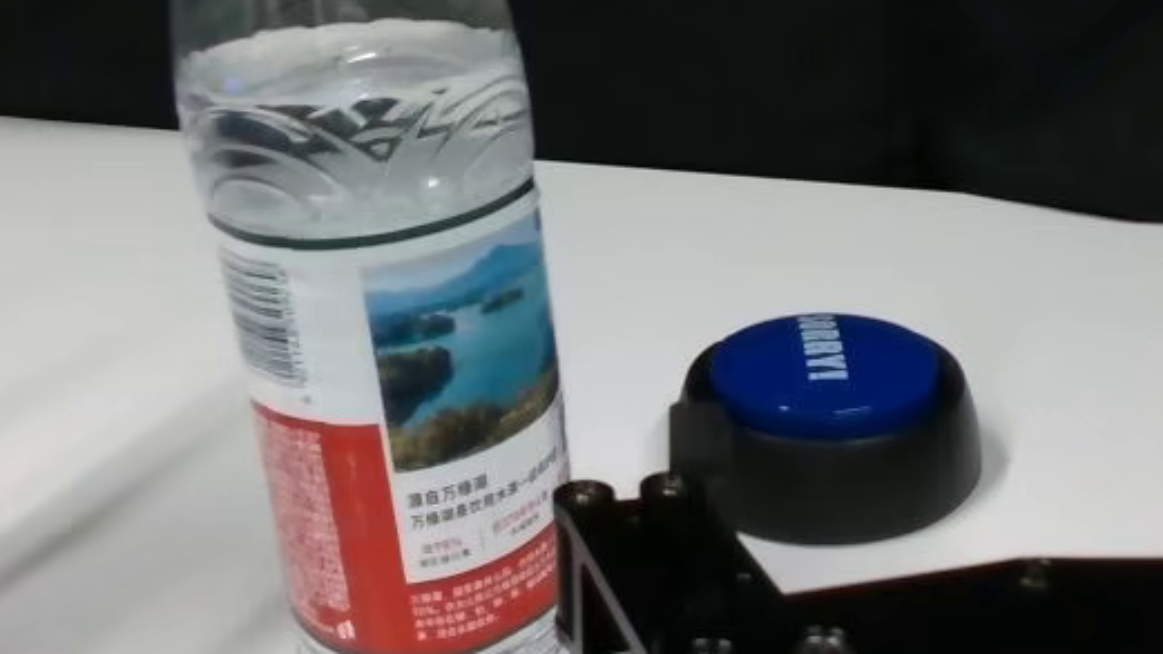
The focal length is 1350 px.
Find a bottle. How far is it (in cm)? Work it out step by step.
Location: (353, 94)
Endpoints: (214, 226), (531, 191)
Span in the image = sqrt((531 - 214)**2 + (226 - 191)**2) = 319 px
Actual span ~ 5.7 cm
Depth = focal length * actual span / span in the image = 1350 * 5.7 / 319 = 24.1 cm
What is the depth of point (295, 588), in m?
0.28
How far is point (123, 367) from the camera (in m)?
0.49
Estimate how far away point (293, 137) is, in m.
0.23
